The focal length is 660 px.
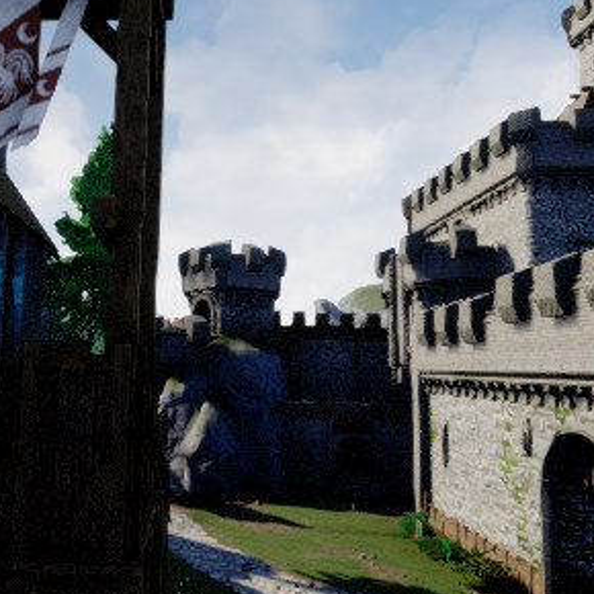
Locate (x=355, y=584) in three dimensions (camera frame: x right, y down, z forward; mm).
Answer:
(1953, 11208, 27046)

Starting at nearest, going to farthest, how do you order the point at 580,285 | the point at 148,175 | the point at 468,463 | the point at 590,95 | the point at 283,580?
1. the point at 148,175
2. the point at 580,285
3. the point at 283,580
4. the point at 468,463
5. the point at 590,95

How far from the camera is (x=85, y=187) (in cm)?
2866

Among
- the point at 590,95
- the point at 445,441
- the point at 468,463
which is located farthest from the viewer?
the point at 590,95

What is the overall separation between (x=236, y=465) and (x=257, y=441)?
8.72 feet

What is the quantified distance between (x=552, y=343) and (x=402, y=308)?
77.5 ft

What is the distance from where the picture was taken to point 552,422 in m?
26.8

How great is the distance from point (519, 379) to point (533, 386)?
972mm

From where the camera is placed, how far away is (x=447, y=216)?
53.4 meters

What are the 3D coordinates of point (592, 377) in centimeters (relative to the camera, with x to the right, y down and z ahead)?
(901, 252, 2354)

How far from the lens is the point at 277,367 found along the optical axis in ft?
158

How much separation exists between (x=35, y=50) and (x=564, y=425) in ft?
74.6

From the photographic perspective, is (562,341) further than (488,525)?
No

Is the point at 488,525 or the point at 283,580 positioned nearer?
the point at 283,580

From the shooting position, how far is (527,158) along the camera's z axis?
4179 centimetres

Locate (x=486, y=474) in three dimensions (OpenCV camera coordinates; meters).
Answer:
(8.00, 7.88, 32.19)

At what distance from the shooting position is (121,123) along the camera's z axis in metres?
6.89

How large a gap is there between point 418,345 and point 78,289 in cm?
2005

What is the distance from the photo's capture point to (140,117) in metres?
6.93

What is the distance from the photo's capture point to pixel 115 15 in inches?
399

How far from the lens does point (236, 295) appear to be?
50466 mm

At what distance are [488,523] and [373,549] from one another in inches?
204

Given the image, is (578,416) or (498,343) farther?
(498,343)
